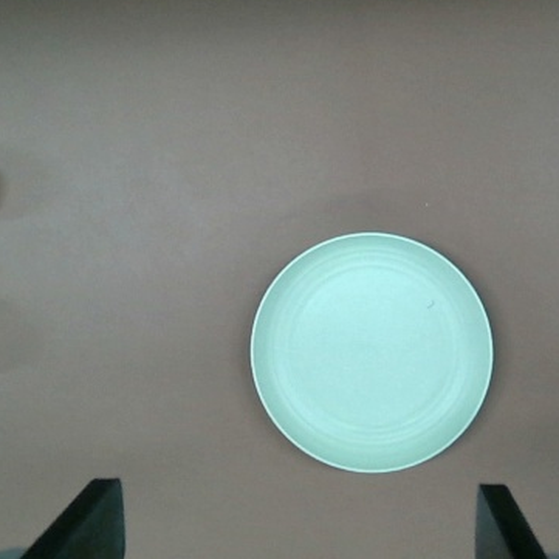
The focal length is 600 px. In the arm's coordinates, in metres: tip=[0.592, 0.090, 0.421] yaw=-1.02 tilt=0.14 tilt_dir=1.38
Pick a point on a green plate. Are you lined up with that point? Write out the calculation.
Green plate: at (372, 352)
Where the gripper would land: (375, 329)
Error right in the picture ≈ -0.003 m
Error up in the picture ≈ -0.022 m
Picture right, in the arm's axes = (cos(yaw), sin(yaw)) = (cos(-1.02), sin(-1.02)) = (0.523, -0.852)
Picture up, in the arm's axes = (-sin(yaw), cos(yaw)) = (0.852, 0.523)
Move = error right * picture right + error up * picture up = -0.003 * (0.523, -0.852) + (-0.022) * (0.852, 0.523) = (-0.020, -0.009) m
New position = tip + move = (0.592, 0.090) + (-0.020, -0.009) = (0.572, 0.081) m
Distance to move = sqrt((-0.020)^2 + (-0.009)^2) = 0.022 m
Lined up (within 0.02 m)? 0.022 >= 0.02, so no
